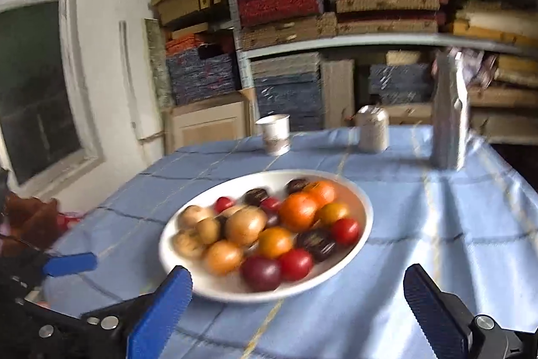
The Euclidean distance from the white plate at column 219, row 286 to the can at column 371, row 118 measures forty-three centimetres.
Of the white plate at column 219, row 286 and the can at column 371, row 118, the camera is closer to the white plate.
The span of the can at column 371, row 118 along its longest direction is ten centimetres.
